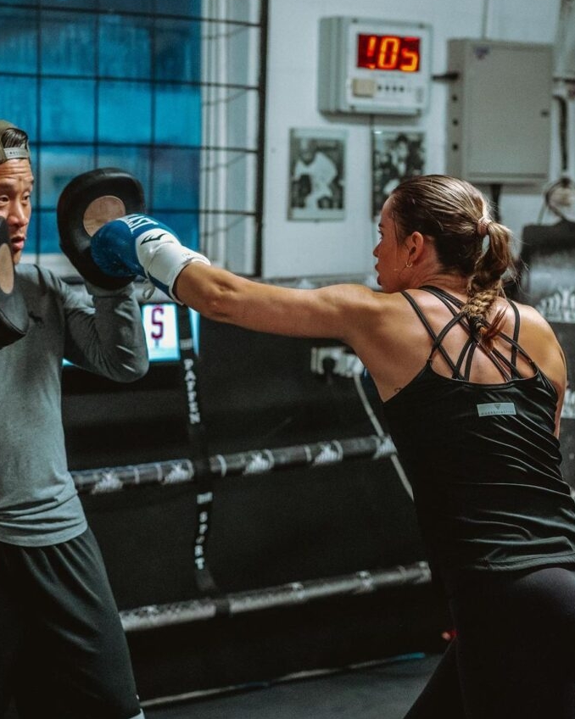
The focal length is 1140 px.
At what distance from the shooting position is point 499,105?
3.82m

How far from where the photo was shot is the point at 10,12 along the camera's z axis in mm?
3181

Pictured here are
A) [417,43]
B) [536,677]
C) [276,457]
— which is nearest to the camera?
[536,677]

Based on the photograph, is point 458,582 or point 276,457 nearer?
point 458,582

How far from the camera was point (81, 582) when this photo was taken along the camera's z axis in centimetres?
205

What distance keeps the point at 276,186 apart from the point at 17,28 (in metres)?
0.89

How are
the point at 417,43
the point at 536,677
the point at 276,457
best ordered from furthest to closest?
the point at 417,43, the point at 276,457, the point at 536,677

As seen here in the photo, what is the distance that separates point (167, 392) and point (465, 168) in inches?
52.0

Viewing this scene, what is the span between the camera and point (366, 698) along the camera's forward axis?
10.9 feet

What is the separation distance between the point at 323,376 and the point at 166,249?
155cm

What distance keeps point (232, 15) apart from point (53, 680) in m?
2.20

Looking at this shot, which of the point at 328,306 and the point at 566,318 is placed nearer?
the point at 328,306

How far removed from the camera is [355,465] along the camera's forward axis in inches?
139

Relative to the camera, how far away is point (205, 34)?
11.5 ft

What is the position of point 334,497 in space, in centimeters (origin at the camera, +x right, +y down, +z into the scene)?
(14, 42, 350)

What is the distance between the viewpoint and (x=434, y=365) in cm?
180

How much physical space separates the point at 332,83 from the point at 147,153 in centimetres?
61

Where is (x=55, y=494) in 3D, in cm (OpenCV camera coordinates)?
(-42, 24, 204)

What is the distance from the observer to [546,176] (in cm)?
391

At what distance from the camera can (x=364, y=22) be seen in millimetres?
3526

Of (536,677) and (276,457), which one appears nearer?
(536,677)

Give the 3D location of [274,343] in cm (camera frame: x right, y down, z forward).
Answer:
(-4, -5, 335)

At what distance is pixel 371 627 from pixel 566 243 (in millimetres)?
1343
